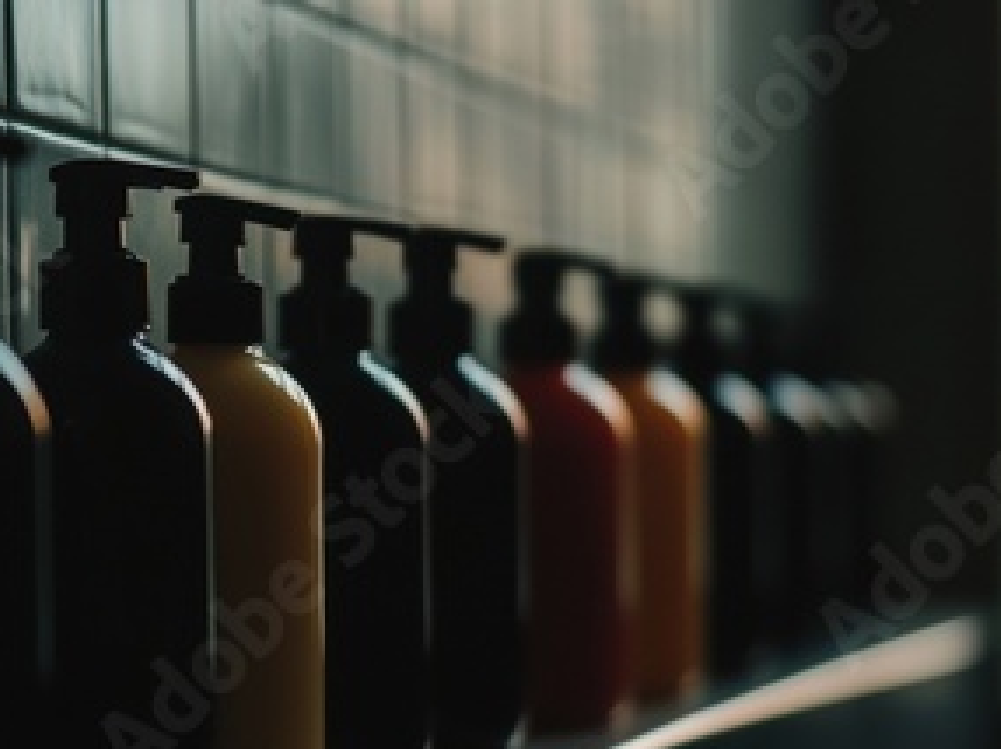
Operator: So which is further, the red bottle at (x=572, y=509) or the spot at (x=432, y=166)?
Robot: the spot at (x=432, y=166)
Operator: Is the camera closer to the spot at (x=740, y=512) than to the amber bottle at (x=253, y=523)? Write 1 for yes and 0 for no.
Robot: 0
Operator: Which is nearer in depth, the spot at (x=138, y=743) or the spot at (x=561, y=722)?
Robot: the spot at (x=138, y=743)
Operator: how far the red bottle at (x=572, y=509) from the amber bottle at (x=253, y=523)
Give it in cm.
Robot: 24.9 centimetres
